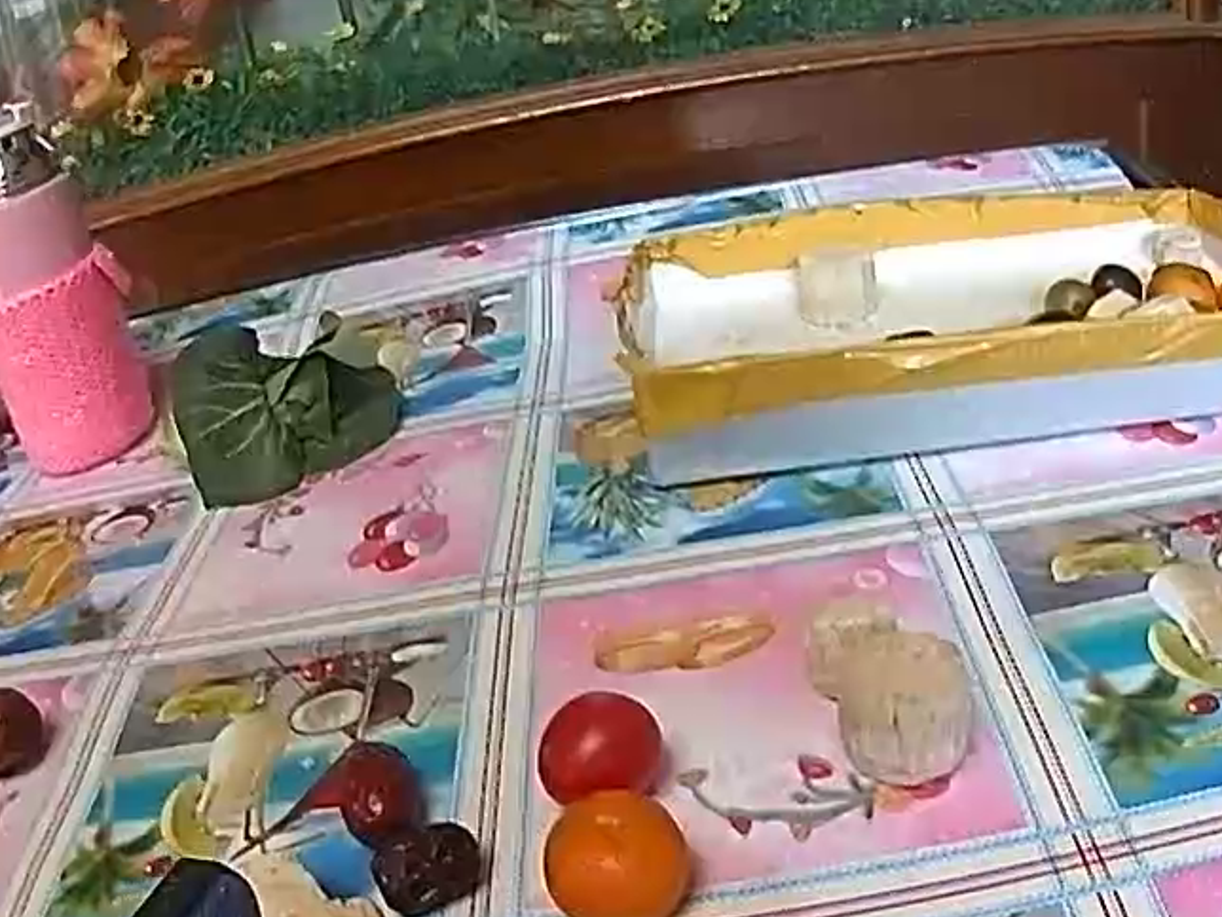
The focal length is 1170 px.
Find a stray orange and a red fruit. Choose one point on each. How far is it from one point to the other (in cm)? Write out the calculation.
Stray orange: at (617, 862), depth: about 24.8 cm
Red fruit: at (594, 743), depth: about 28.1 cm
Difference in the image plane: about 2.3 cm
Depth difference = 28.1 - 24.8 = 3.3 cm
Straight-line distance = sqrt(difference in the image plane^2 + depth difference^2) = sqrt(2.3^2 + 3.3^2) = 4.0 cm
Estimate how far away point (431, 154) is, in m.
1.29
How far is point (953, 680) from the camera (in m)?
0.28
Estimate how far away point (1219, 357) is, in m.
0.41
